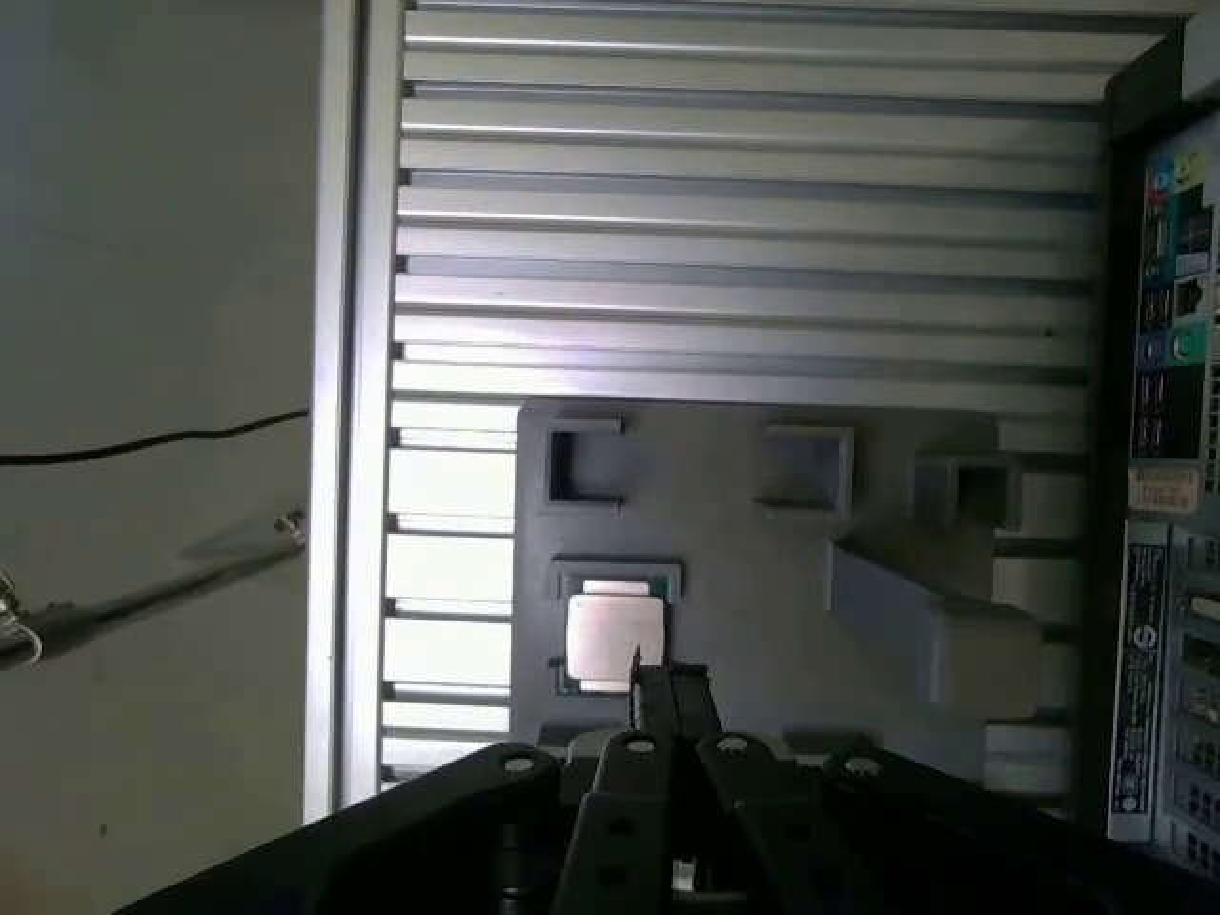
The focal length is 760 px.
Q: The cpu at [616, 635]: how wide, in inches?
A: 1.7
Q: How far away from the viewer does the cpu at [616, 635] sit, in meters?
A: 0.328
